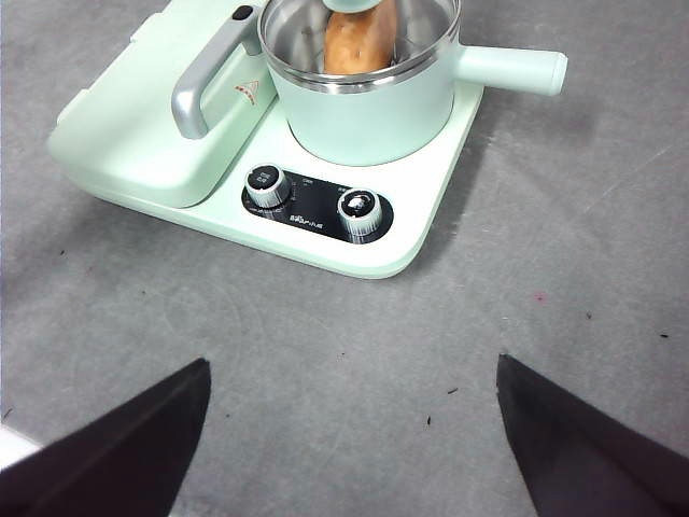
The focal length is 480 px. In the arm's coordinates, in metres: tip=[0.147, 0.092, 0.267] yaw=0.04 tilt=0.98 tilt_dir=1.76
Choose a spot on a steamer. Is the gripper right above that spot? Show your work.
Steamer: at (366, 113)
Going straight down, the gripper lands at: (428, 506)
Gap right in the picture ~ -0.018 m
Gap up in the picture ~ 0.248 m
Picture right, in the arm's axes = (cos(yaw), sin(yaw)) = (cos(0.04), sin(0.04)) = (0.999, 0.040)
Picture up, in the arm's axes = (-sin(yaw), cos(yaw)) = (-0.040, 0.999)
Move = gap right * picture right + gap up * picture up = -0.018 * (0.999, 0.040) + 0.248 * (-0.040, 0.999) = (-0.028, 0.247) m
Target = tip + move = (0.147, 0.092) + (-0.028, 0.247) = (0.119, 0.339) m
Length of the move = sqrt((-0.028)**2 + 0.247**2) = 0.249 m
Lined up (within 0.02 m)? 0.249 >= 0.02, so no
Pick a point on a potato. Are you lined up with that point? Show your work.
Potato: at (350, 43)
Going straight down, the gripper lands at: (428, 506)
Gap right in the picture ~ -0.027 m
Gap up in the picture ~ 0.306 m
Picture right, in the arm's axes = (cos(yaw), sin(yaw)) = (cos(0.04), sin(0.04)) = (0.999, 0.040)
Picture up, in the arm's axes = (-sin(yaw), cos(yaw)) = (-0.040, 0.999)
Move = gap right * picture right + gap up * picture up = -0.027 * (0.999, 0.040) + 0.306 * (-0.040, 0.999) = (-0.039, 0.305) m
Target = tip + move = (0.147, 0.092) + (-0.039, 0.305) = (0.108, 0.397) m
Length of the move = sqrt((-0.039)**2 + 0.305**2) = 0.307 m
Lined up (within 0.02 m)? 0.307 >= 0.02, so no
